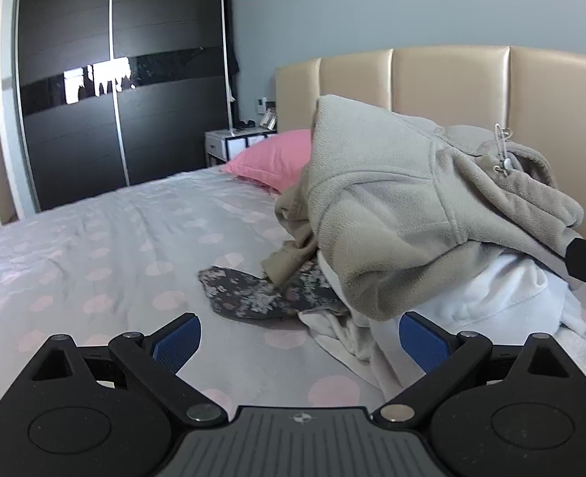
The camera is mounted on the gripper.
**Question:** Pixel x=551, y=182 vs the white garment near x=503, y=292: how much deeper into the scene is the first (mm)? Say it as you would aloud.
**Answer:** one hundred eleven millimetres

**Question:** The bed near x=79, y=261 is it farther from camera than the dark floral cloth near x=256, y=296?
**Answer:** yes

**Question:** Depth ordering question: the dark wardrobe near x=119, y=88 in front of pixel x=492, y=101 relative to the camera?
**Answer:** no

**Question:** I need to know which is nearer the camera, the beige padded headboard near x=454, y=79 or pixel x=306, y=91.
**Answer:** the beige padded headboard near x=454, y=79

**Question:** What's the camera's distance to the grey fleece hoodie near x=410, y=208 (mm)? Say it as you would aloud.
**Answer:** three hundred twenty millimetres

**Question:** distance the white garment near x=503, y=292 and the dark wardrobe near x=119, y=88
Answer in mm. Say it as you would aloud.
**Answer:** two thousand five hundred thirty-two millimetres

**Question:** How far is the bed near x=79, y=261 from the pink pillow near x=273, y=159 (mm)? Say it as you would aloud.
**Answer:** seven hundred forty millimetres

